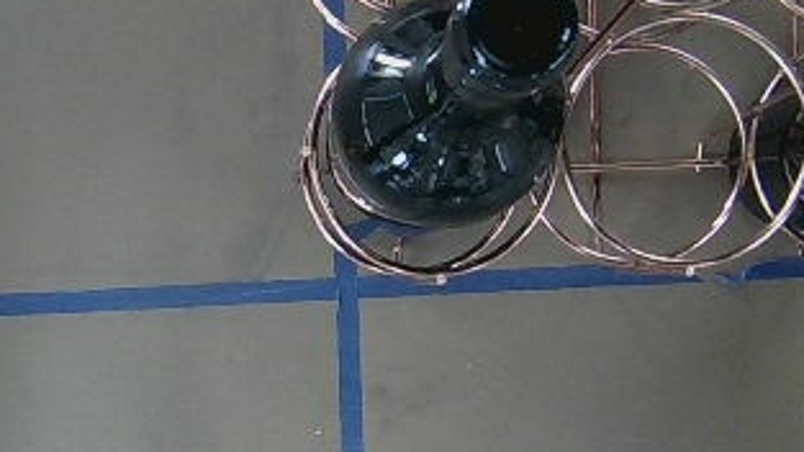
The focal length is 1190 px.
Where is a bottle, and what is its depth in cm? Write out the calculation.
Location: (422, 114)
Endpoints: (341, 73), (563, 113)
Span in pixels = √((563 - 341)² + (113 - 73)²) = 226 px
Real span ≈ 6.8 cm
Distance from the camera = focal length · real span / span in pixels = 1190 · 6.8 / 226 = 35.8 cm
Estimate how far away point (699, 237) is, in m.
0.518
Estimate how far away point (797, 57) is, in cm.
51.1
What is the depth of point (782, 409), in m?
0.522
